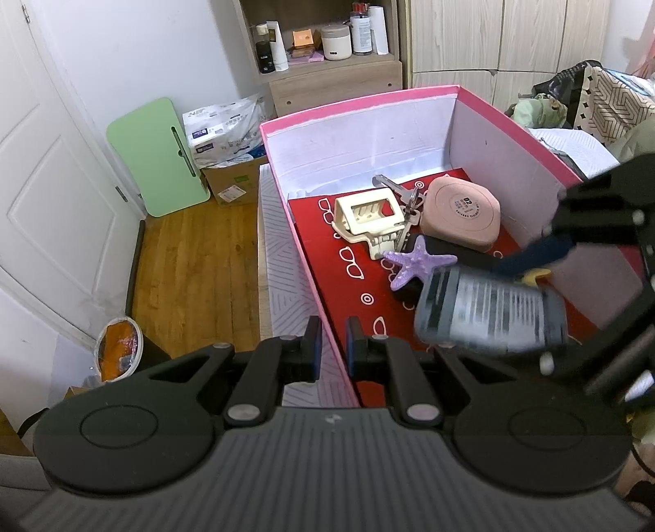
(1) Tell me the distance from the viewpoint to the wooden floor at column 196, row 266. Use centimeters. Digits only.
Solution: 121.3
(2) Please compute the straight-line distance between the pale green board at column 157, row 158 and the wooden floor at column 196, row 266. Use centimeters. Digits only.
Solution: 53.7
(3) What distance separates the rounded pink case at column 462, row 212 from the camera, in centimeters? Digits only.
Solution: 25.8
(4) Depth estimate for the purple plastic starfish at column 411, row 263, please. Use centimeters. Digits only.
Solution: 22.5
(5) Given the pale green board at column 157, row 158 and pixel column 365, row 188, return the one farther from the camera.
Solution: pale green board at column 157, row 158
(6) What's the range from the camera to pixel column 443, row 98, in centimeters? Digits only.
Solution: 27.6
